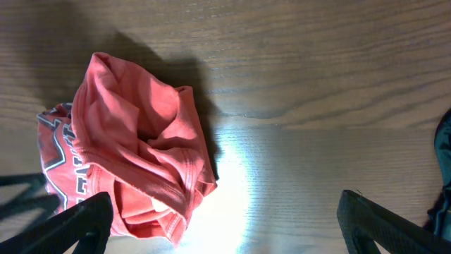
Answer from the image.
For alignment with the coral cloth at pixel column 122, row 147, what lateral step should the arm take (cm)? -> 10.5 to the left
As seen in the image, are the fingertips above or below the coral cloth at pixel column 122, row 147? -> below
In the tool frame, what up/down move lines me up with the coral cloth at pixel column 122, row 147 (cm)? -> 4.8 down
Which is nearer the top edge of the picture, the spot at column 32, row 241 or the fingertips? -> the fingertips
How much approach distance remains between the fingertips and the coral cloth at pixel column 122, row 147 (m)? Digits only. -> 0.133
